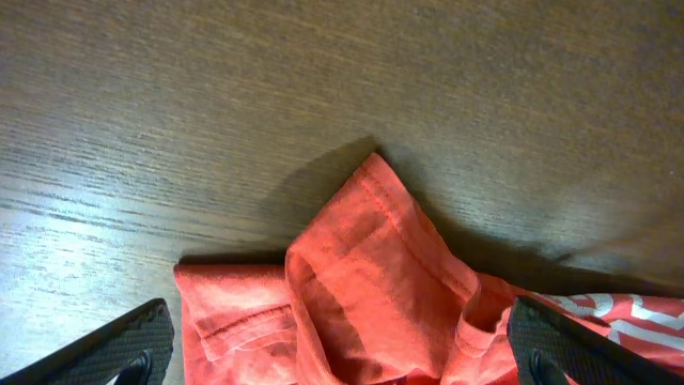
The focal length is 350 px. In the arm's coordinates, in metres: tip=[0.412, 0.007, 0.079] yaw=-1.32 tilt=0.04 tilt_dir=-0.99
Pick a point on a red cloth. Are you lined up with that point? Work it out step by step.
Red cloth: pixel (376, 311)
Spot straight below the gripper: (335, 189)
Offset right in the image ≈ 0.020 m
Offset up in the image ≈ -0.057 m
Image right, in the arm's axes = (cos(yaw), sin(yaw)) = (cos(-1.32), sin(-1.32)) = (0.248, -0.969)
Image up, in the arm's axes = (-sin(yaw), cos(yaw)) = (0.969, 0.248)
Move = offset right × image right + offset up × image up = 0.020 × (0.248, -0.969) + (-0.057) × (0.969, 0.248) = (-0.050, -0.034) m
Target = tip + move = (0.412, 0.007) + (-0.050, -0.034) = (0.362, -0.027) m
Length of the move = √((-0.050)² + (-0.034)²) = 0.060 m
Lined up (within 0.02 m)? 0.060 ≥ 0.02, so no
